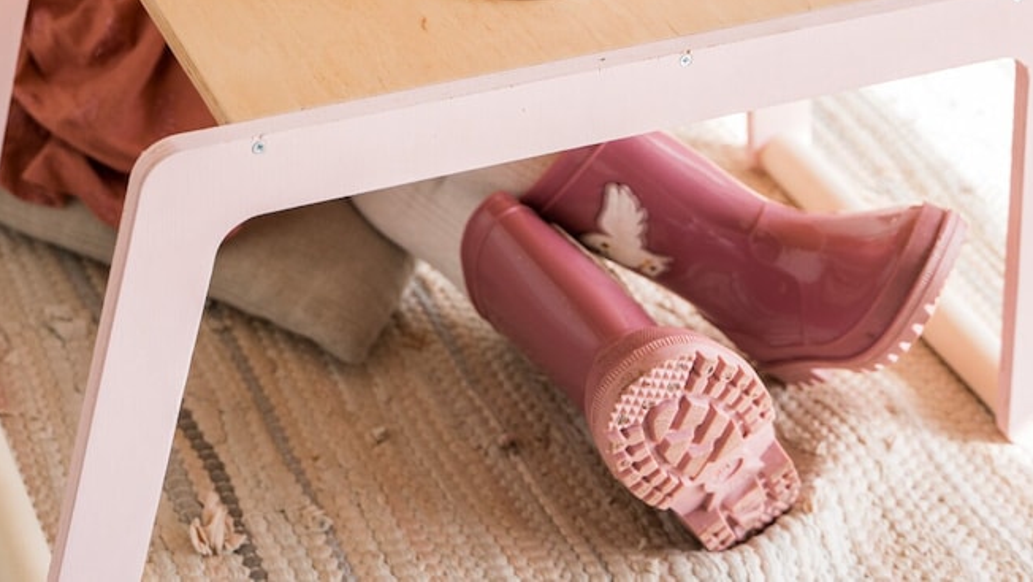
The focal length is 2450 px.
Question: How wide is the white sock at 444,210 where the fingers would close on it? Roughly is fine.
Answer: 57 millimetres

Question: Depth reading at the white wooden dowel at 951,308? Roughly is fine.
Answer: 1273 millimetres

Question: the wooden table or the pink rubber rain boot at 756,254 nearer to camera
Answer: The wooden table

